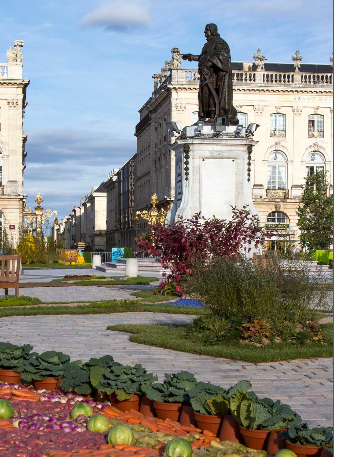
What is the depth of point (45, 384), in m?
5.293
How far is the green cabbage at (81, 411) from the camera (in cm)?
441.0
